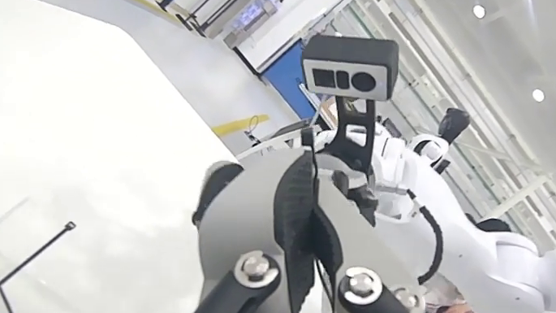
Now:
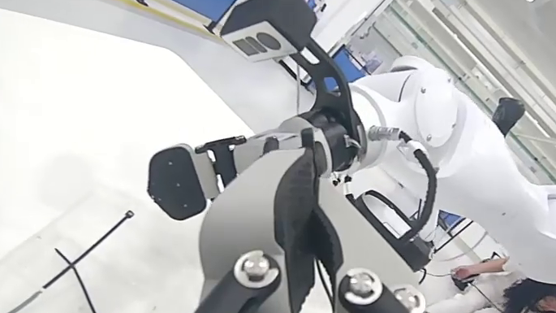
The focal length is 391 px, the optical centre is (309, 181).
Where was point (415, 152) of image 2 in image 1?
moved
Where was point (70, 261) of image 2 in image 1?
out of view
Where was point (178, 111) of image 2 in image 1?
[128, 102]
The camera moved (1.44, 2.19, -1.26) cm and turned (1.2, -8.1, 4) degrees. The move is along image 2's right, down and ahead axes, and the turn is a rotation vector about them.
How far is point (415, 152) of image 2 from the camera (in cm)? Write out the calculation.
In image 1: it moved, so can't triangulate
Depth ≈ 30.7 cm
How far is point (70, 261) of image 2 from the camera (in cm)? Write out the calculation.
In image 1: out of view, so can't triangulate
Depth ≈ 26.4 cm
